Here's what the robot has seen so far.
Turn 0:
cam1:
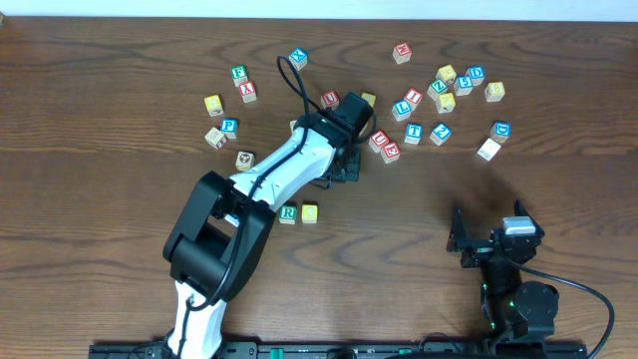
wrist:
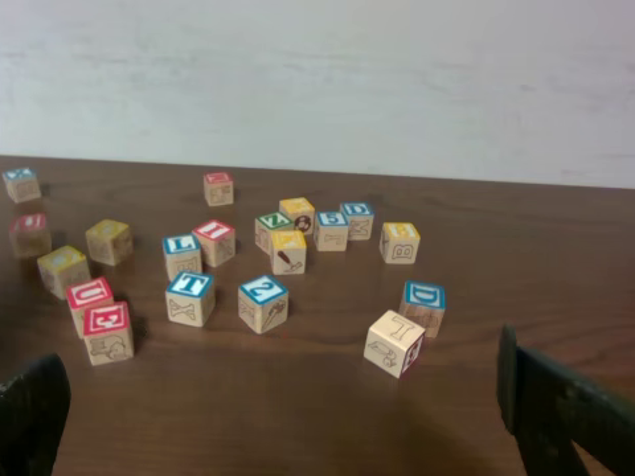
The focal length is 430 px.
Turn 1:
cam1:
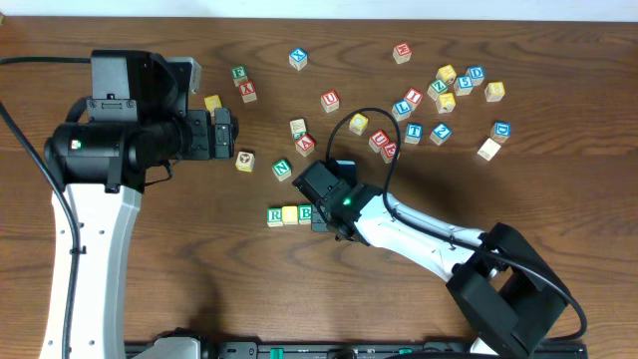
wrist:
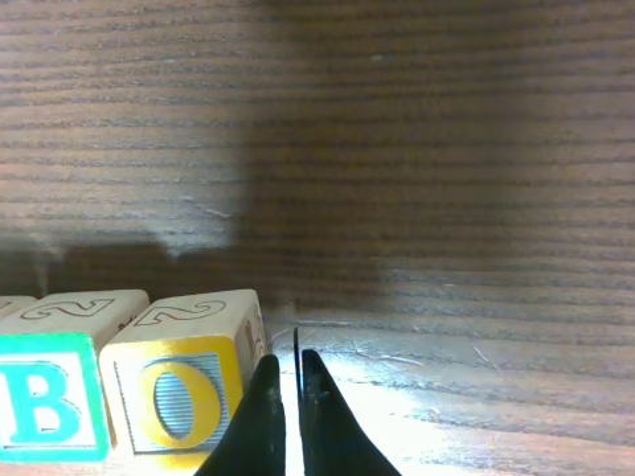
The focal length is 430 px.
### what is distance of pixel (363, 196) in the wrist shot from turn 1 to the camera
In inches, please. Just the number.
4.3

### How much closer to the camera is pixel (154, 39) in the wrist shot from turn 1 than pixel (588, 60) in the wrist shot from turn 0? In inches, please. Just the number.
18.2

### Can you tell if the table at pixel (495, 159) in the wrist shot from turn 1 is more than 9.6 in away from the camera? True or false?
false

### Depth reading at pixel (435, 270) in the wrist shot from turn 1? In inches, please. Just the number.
4.4

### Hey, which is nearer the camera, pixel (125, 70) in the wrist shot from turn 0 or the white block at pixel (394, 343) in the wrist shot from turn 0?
white block at pixel (394, 343) in the wrist shot from turn 0

